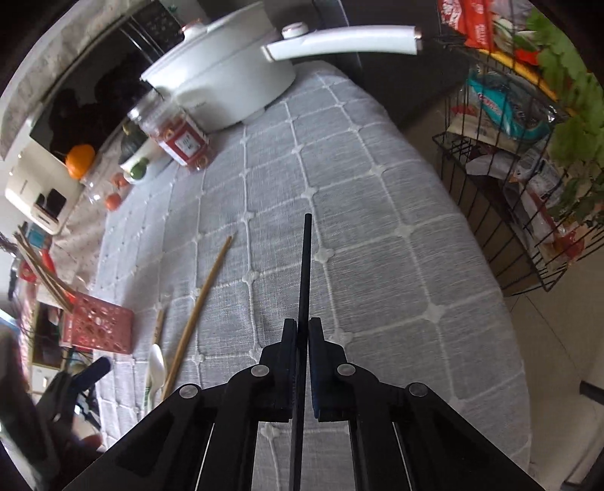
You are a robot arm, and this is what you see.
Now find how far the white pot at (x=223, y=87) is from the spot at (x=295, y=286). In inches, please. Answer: 11.3 inches
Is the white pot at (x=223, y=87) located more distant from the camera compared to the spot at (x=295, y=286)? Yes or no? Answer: yes
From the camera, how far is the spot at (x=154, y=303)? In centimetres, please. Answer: 25.3 centimetres
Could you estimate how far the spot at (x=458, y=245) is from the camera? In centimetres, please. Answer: 15.3 centimetres
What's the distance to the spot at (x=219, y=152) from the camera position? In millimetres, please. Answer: 307 millimetres
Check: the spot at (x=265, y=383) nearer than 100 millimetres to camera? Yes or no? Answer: yes
